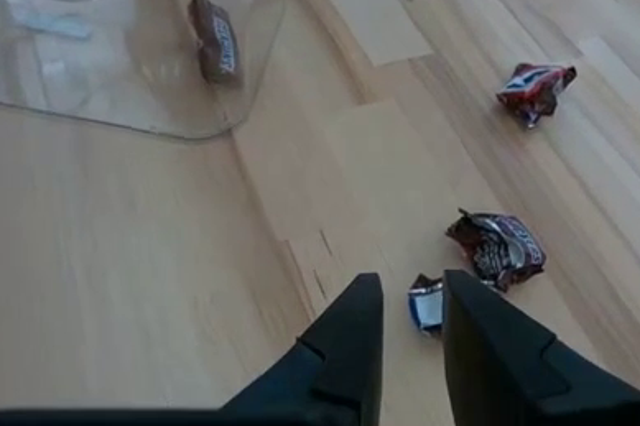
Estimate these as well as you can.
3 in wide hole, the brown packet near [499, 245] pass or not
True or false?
True.
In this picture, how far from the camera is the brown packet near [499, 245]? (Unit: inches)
About 9 in.
